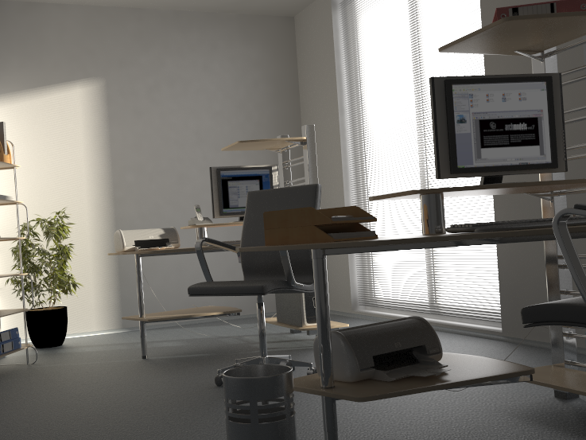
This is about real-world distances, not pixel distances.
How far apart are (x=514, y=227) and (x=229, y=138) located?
5054 millimetres

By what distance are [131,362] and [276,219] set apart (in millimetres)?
2634

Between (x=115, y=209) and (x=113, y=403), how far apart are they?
3236mm

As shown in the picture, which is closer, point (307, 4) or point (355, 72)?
point (355, 72)

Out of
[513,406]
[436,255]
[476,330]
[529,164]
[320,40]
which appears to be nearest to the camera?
[529,164]

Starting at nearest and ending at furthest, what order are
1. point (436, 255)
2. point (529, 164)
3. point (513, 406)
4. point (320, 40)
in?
point (529, 164)
point (513, 406)
point (436, 255)
point (320, 40)

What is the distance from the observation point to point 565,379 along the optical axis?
9.02 ft

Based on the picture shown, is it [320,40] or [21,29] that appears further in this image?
[320,40]

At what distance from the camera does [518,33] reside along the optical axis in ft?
8.84

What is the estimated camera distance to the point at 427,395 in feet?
10.5

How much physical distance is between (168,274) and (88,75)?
195 cm

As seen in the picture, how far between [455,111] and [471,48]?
39 cm

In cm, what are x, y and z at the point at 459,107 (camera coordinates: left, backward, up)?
(-61, -264, 41)

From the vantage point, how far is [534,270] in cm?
433

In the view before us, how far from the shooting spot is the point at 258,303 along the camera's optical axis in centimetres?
379

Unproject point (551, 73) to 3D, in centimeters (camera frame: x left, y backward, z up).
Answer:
(-97, -273, 55)

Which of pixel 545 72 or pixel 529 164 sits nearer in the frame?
pixel 529 164

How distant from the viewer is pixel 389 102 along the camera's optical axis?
19.2 feet

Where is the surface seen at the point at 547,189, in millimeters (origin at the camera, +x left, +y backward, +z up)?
(-988, -2802, 116)

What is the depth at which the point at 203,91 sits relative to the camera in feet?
22.3

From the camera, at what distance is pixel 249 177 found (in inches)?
205

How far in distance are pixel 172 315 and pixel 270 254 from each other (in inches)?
44.7

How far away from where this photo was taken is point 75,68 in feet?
20.7
